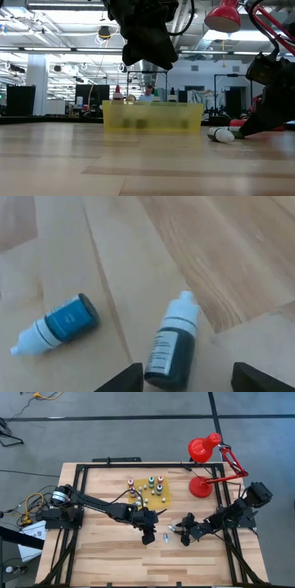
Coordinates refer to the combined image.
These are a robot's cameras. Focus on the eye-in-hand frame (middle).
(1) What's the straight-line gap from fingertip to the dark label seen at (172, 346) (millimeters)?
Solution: 14 millimeters.
